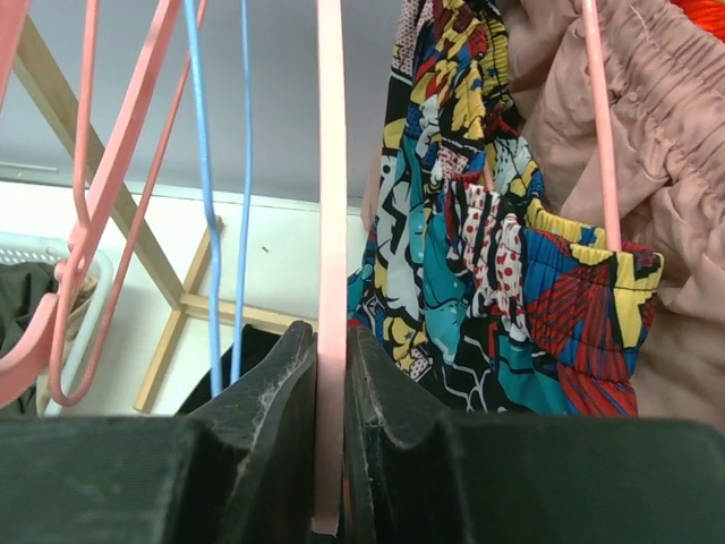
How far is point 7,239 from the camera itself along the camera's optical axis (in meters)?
0.544

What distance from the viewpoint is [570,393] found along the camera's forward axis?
0.168 meters

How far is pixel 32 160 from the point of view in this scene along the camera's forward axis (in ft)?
2.317

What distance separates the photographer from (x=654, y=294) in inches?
6.07

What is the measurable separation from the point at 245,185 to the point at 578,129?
0.560m

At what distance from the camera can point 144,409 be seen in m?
0.538

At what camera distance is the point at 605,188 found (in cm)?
16.6

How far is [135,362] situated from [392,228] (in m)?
0.377

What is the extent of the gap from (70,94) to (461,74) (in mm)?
259

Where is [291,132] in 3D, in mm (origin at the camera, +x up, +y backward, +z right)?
(175, -606, -89)

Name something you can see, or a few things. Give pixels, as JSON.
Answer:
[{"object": "pink hanger bar", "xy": [332, 204]}]

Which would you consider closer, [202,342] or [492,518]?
[492,518]

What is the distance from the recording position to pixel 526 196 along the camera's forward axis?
0.747ft

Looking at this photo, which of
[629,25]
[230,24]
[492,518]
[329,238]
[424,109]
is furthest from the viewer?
[230,24]

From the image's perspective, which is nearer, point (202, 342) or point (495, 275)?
point (495, 275)

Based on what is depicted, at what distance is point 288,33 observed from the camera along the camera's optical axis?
1.591ft

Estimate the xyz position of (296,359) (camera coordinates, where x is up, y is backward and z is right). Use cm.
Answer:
(-1.9, -10.6, -1.5)

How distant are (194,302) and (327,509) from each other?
51.6 cm
